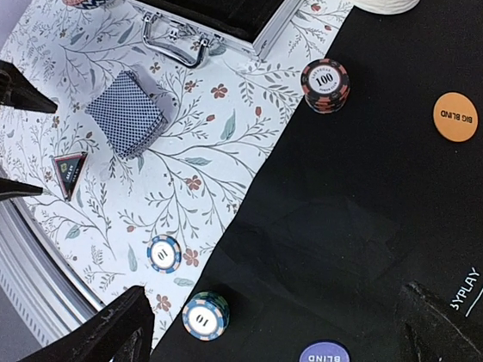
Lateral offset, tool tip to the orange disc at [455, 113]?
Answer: 17.6 centimetres to the right
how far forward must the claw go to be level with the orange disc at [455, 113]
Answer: about 17.1 centimetres
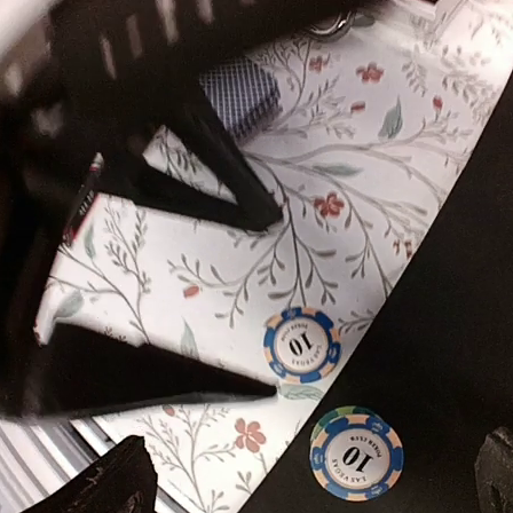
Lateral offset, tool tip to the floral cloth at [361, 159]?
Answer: 2.8 centimetres to the right
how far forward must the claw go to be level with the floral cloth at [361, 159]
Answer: about 15.8 centimetres
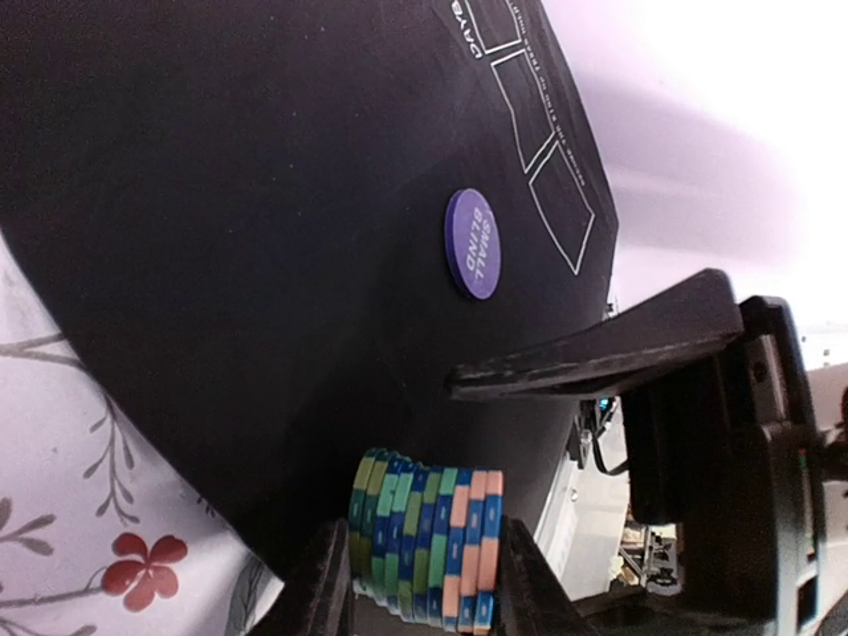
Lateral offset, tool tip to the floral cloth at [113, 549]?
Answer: 5.5 centimetres to the left
